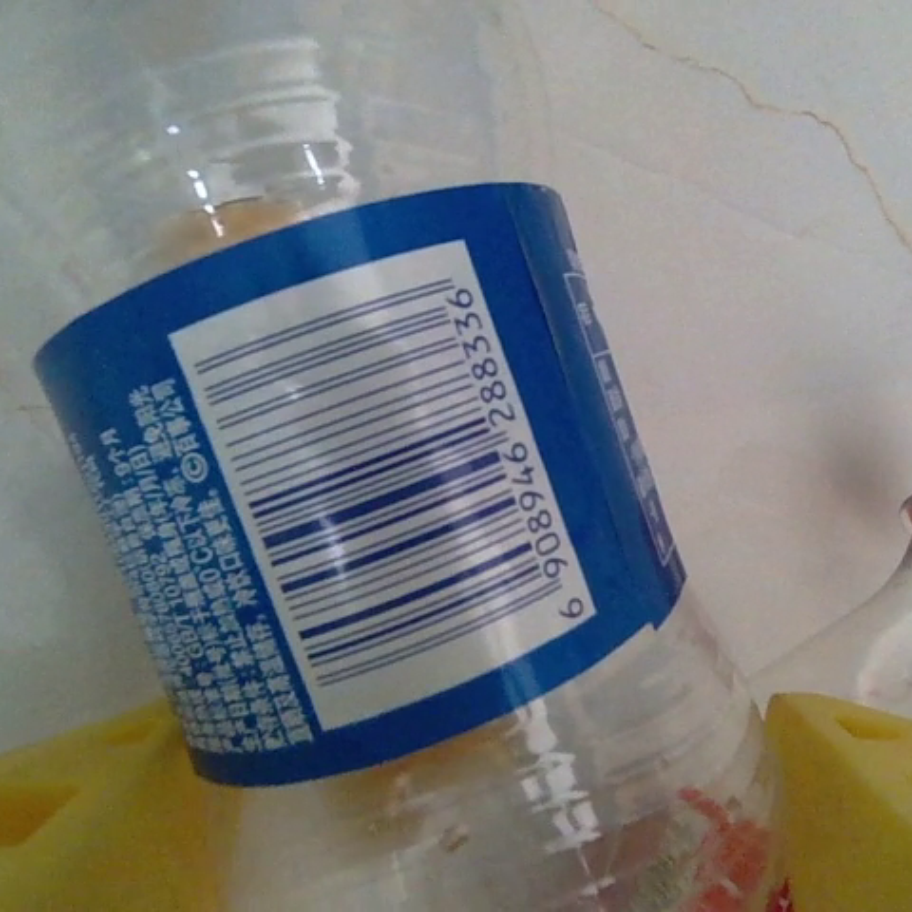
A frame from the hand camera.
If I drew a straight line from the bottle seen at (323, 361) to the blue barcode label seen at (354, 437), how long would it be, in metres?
~0.007 metres
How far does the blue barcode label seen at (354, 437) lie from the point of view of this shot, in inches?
Roughly 2.4 inches.
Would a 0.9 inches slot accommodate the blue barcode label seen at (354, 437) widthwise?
no
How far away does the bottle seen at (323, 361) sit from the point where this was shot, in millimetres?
Roughly 61 millimetres.
